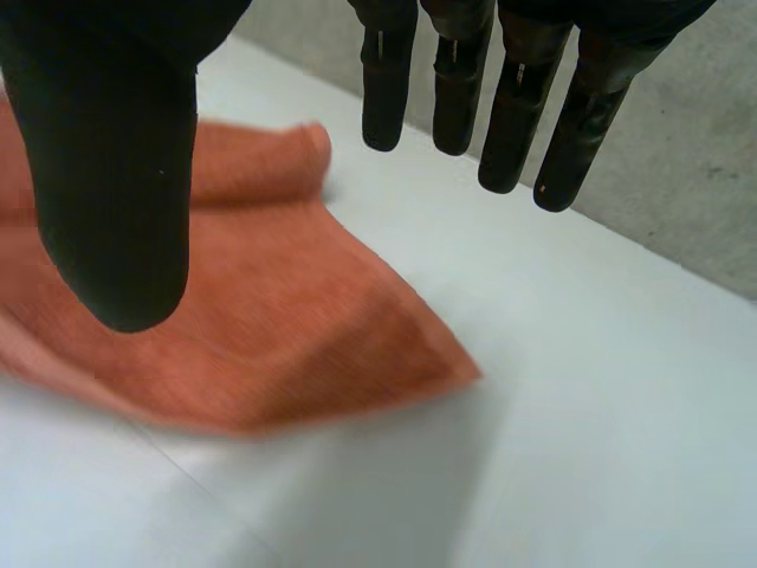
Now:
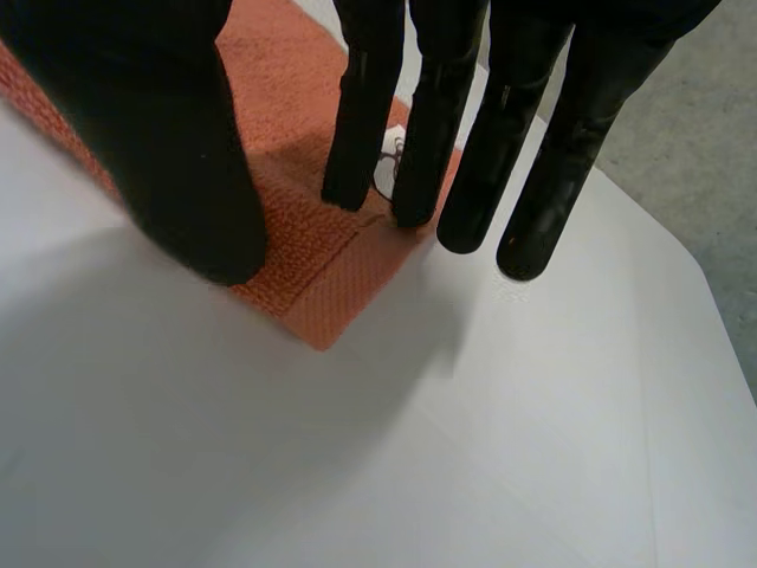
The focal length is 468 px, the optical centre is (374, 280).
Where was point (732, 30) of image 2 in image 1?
out of view
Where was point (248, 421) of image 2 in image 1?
out of view
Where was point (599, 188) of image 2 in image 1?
[723, 315]
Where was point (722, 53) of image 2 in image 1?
out of view
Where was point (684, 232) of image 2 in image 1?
out of view
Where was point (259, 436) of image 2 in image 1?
out of view
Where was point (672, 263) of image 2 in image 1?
out of view
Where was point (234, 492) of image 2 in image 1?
out of view
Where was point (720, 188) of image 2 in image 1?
out of view
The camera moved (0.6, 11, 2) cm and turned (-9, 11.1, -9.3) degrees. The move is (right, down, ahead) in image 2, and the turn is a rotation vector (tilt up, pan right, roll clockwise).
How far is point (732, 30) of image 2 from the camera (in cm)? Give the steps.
Match in image 1: out of view, so can't triangulate
Estimated depth ≈ 48.2 cm
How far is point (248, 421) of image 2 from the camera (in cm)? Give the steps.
Match in image 1: out of view, so can't triangulate
Estimated depth ≈ 12.6 cm
